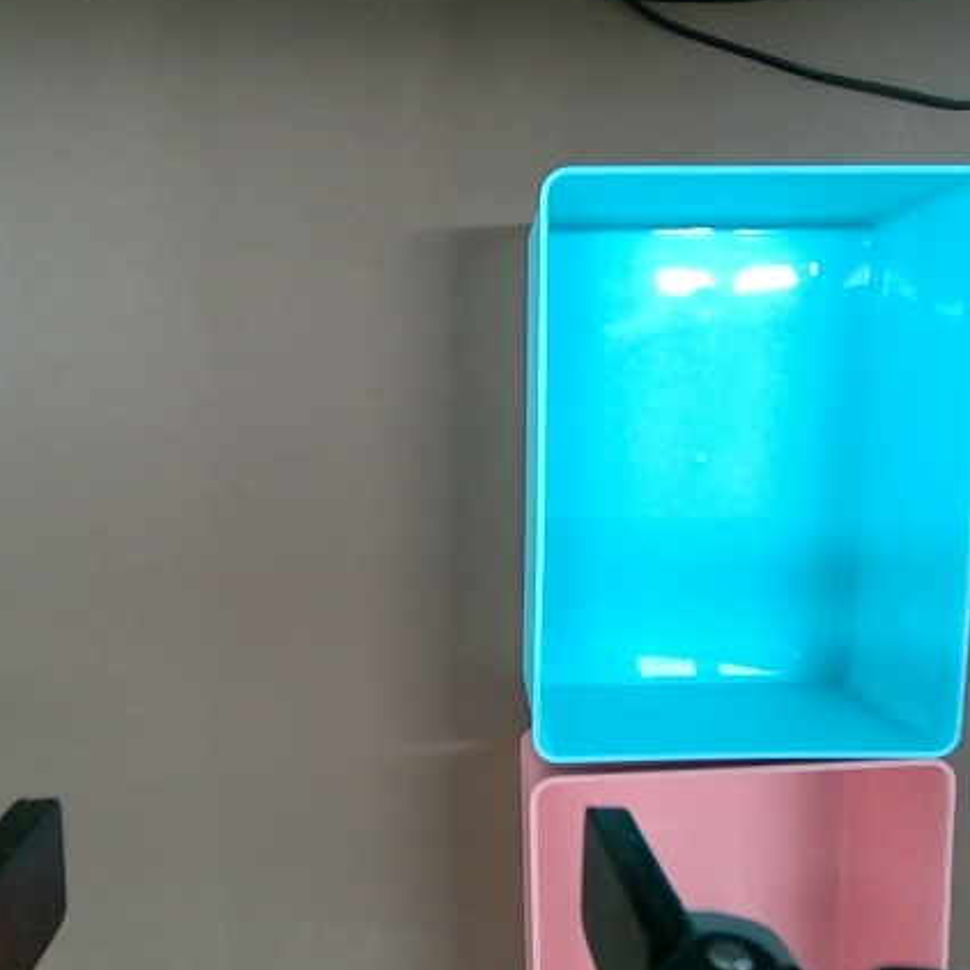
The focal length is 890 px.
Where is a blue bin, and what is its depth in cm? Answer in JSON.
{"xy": [759, 339], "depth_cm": 56.2}
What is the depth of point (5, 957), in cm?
12.7
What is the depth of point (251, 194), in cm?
54.9
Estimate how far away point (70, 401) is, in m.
0.57
